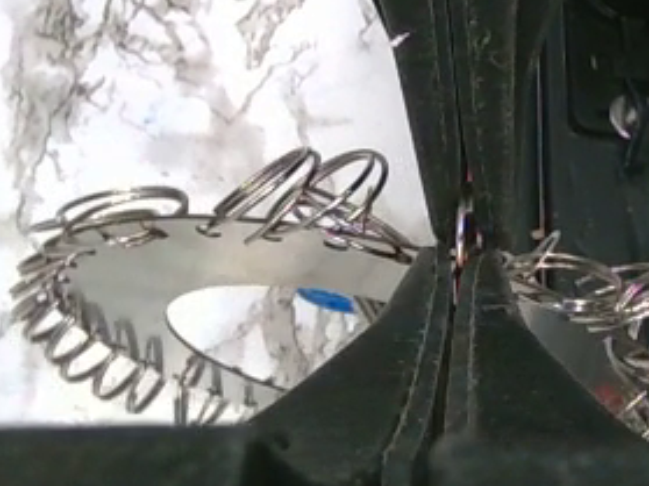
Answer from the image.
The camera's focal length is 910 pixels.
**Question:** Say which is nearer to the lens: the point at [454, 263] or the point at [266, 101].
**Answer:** The point at [454, 263]

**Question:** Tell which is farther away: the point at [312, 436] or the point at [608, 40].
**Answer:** The point at [608, 40]

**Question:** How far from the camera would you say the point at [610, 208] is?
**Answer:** 44.5 cm

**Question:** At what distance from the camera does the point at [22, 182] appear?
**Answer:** 41.8 cm

